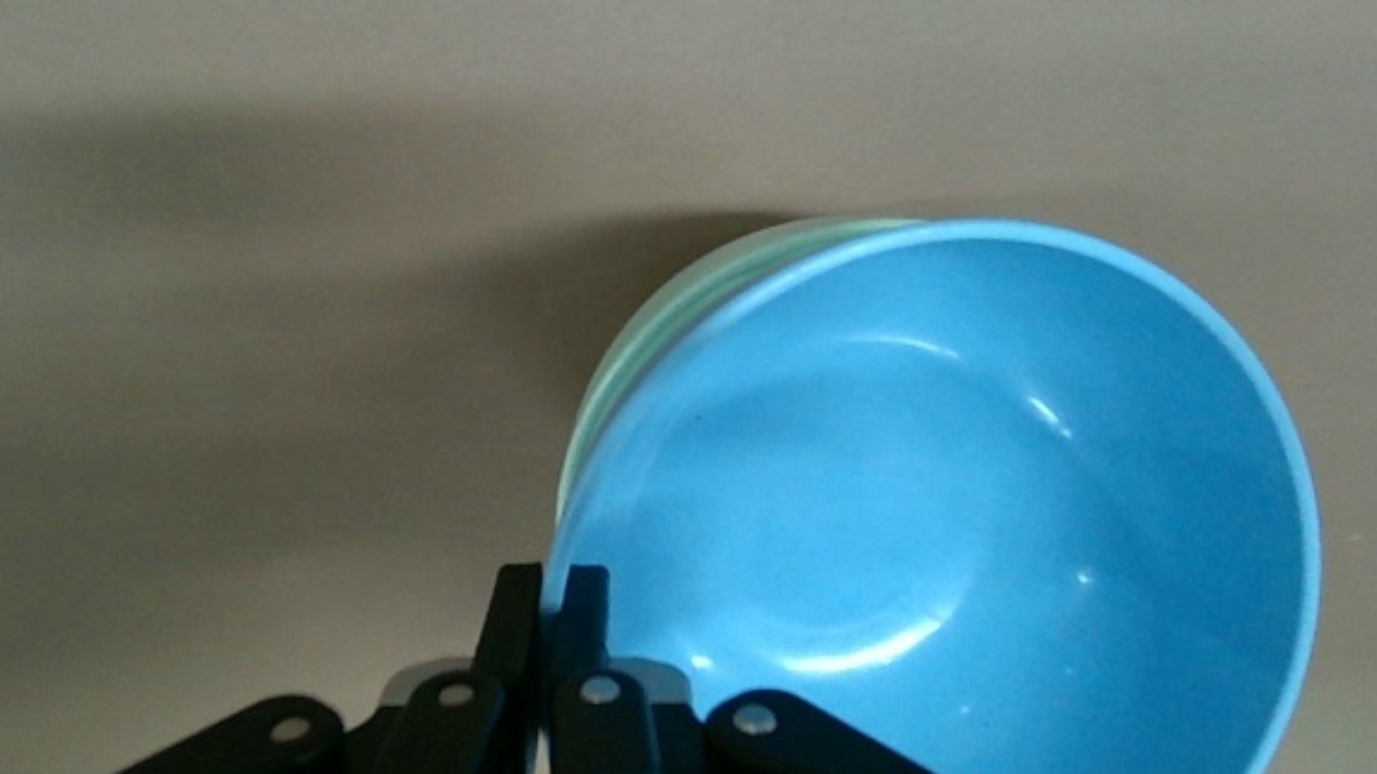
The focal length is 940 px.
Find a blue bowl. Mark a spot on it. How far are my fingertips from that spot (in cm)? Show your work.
Where the fingertips would meet: at (554, 619), depth ~ 16.4 cm
Blue bowl: at (968, 485), depth ~ 17.5 cm
Forward = object depth - fingertip depth = 17.5 - 16.4 = 1.1 cm
Right of the fingertips ~ 7.7 cm
Down from the fingertips ~ -2.1 cm
Straight-line distance = sqrt(forward**2 + right**2 + down**2) = sqrt(1.1**2 + 7.7**2 + (-2.1)**2) = 8.1 cm
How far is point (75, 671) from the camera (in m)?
0.255
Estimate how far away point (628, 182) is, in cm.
23.6
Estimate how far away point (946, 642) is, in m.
0.178
